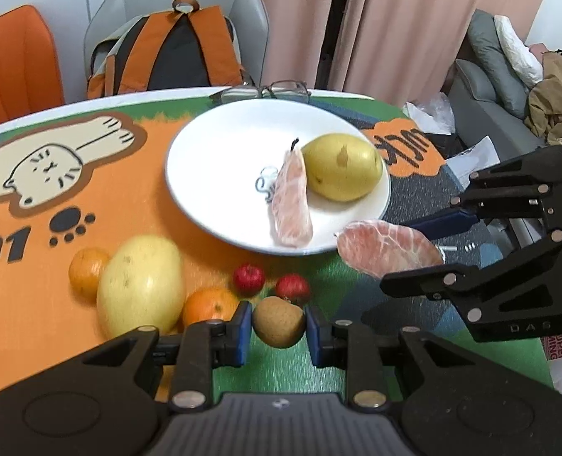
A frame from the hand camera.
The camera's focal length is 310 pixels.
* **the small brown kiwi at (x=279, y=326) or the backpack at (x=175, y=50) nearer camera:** the small brown kiwi
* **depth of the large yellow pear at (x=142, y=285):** 16.5 centimeters
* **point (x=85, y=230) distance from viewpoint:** 24.6 centimeters
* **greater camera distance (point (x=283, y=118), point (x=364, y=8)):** point (x=364, y=8)
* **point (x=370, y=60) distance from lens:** 146.3 centimeters
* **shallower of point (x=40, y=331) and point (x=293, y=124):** point (x=40, y=331)
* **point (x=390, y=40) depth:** 136.6 centimeters
